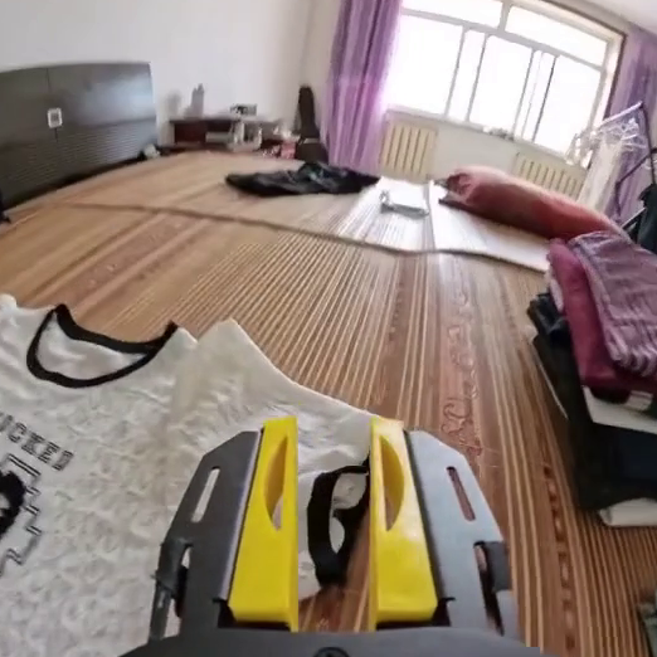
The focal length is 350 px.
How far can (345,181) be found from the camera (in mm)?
1483

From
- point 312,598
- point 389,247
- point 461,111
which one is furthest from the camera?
point 461,111

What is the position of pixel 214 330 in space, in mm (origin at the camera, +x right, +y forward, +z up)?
(-145, 438, 0)

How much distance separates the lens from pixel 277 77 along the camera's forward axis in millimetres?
3540

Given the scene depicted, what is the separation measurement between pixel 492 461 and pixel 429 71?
5000mm

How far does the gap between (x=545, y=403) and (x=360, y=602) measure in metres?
0.366

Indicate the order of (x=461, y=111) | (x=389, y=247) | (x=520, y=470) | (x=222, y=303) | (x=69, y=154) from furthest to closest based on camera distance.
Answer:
(x=461, y=111)
(x=69, y=154)
(x=389, y=247)
(x=222, y=303)
(x=520, y=470)

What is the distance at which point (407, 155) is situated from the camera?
14.546ft

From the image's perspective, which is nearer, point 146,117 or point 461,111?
point 146,117

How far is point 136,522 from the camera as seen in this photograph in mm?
268

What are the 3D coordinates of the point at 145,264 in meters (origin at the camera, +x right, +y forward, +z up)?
(-0.396, 0.711, 0.147)

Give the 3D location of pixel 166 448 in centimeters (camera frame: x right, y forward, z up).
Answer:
(-17.1, 33.3, -12.1)

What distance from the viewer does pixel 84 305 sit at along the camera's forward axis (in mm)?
571

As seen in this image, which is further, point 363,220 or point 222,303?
point 363,220

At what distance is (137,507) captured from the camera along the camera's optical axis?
0.281 metres

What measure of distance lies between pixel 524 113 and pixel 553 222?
3832mm

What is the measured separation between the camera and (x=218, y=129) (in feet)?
7.853

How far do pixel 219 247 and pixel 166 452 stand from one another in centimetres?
57.3

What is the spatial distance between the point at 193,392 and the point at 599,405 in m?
0.456

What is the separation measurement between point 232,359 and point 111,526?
230 mm

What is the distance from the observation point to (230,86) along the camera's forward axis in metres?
2.863

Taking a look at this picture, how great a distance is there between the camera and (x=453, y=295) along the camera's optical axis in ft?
2.171

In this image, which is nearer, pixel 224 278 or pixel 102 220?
pixel 224 278
